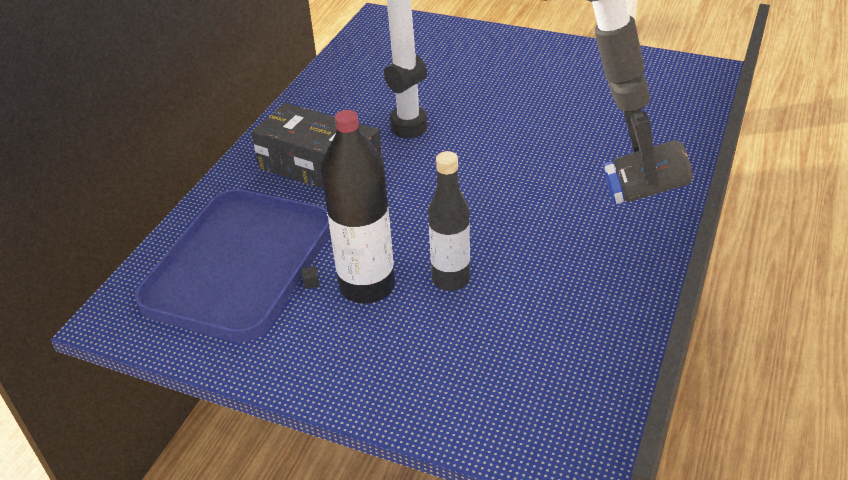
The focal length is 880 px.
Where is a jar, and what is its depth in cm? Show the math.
Location: (633, 175)
Opposite edges: (607, 184), (688, 160)
Span in pixels = √((688 − 607)² + (184 − 160)²) = 84 px
True span ≈ 11.8 cm
Depth = focal length × true span ÷ span in pixels = 880 × 11.8 ÷ 84 = 123.6 cm
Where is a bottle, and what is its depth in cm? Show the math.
Location: (449, 227)
Opposite edges: (429, 222), (468, 220)
Span in pixels = √((468 − 429)² + (222 − 220)²) = 39 px
True span ≈ 5.6 cm
Depth = focal length × true span ÷ span in pixels = 880 × 5.6 ÷ 39 = 126.4 cm
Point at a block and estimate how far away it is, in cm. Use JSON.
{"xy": [310, 277], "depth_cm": 135.7}
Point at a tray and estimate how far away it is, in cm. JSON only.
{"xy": [235, 265], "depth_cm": 141.4}
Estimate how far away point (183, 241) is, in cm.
144.6
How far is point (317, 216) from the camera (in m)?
1.495
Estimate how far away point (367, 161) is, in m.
1.188
